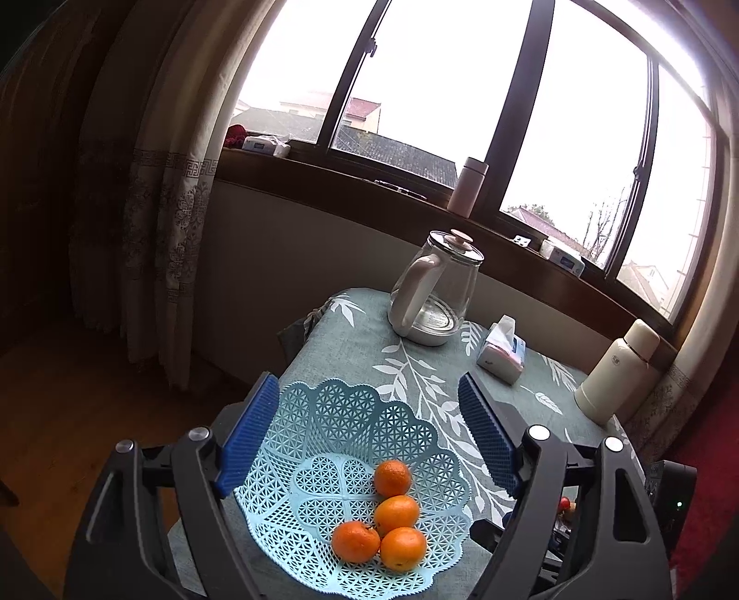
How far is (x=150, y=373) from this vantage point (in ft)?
3.04

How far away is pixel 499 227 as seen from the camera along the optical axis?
0.79 meters

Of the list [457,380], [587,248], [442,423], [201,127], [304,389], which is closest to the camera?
[304,389]

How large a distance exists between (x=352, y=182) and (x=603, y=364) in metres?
0.77

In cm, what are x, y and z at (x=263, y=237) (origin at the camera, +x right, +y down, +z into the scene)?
(-31.4, -19.8, 79.8)

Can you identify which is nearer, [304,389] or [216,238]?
[304,389]

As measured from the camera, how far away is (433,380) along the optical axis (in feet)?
1.40

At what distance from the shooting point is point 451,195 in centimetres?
76.7

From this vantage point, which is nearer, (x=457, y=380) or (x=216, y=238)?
(x=457, y=380)

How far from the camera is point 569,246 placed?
2.442 feet

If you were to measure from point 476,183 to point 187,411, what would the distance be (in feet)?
4.09

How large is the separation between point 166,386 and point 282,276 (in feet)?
2.36

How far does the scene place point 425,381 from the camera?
41.7 centimetres

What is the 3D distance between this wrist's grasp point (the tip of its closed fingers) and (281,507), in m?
0.16

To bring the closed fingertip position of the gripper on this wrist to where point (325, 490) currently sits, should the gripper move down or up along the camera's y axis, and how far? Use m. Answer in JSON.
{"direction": "down", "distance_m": 0.138}

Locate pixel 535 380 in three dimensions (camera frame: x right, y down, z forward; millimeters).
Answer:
(364, 169, 525)

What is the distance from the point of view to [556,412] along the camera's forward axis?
439 mm

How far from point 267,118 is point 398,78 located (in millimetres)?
456

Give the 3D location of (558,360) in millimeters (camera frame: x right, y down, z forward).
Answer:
(606, 182, 746)

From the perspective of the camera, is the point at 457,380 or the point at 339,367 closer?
the point at 339,367

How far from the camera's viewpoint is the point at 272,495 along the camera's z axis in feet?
0.61

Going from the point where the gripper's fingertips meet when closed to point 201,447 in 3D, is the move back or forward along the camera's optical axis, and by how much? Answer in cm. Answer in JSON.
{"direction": "back", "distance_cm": 6.6}

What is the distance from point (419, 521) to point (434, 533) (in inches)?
0.87

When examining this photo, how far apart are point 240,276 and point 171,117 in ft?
1.93

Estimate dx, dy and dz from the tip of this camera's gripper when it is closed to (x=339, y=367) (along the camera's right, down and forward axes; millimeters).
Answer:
(-38, 52, 245)

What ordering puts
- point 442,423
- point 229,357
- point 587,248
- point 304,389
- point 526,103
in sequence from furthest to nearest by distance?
point 229,357 > point 587,248 > point 526,103 > point 442,423 > point 304,389

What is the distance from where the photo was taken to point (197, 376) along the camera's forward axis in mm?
1032
